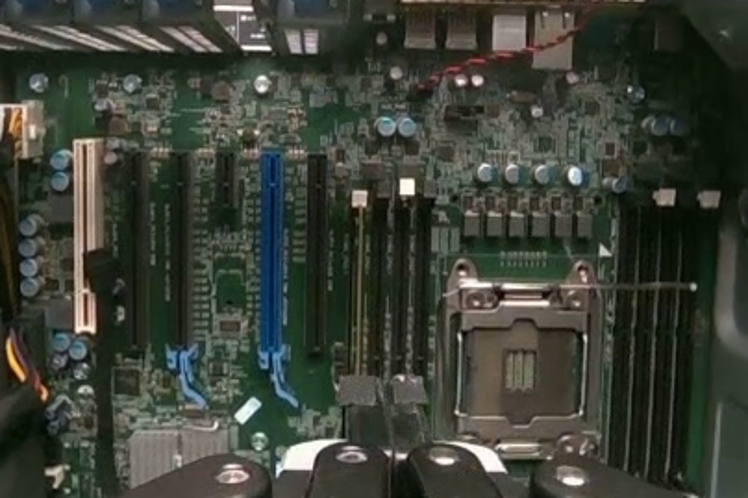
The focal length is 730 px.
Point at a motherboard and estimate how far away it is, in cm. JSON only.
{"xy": [254, 234], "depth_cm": 33.4}
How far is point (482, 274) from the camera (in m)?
0.338
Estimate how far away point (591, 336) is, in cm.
34.0
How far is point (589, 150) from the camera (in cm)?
33.6
